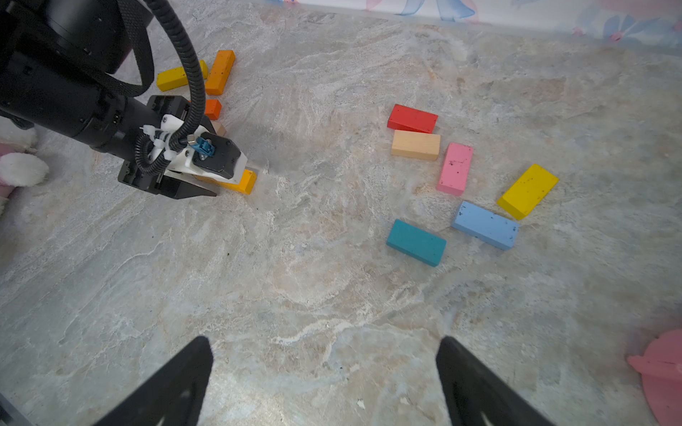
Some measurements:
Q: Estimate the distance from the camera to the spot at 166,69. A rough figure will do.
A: Around 447 millimetres
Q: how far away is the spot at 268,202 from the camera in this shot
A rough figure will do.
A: Around 330 millimetres
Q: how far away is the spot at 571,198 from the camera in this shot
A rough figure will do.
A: Around 300 millimetres
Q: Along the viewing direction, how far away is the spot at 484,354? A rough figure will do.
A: Around 252 millimetres
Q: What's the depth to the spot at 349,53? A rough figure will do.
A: Around 415 millimetres
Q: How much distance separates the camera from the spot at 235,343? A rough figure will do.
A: Around 272 millimetres
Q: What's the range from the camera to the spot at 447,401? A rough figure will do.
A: Around 91 millimetres
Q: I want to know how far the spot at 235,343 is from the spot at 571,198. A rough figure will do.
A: Around 423 millimetres
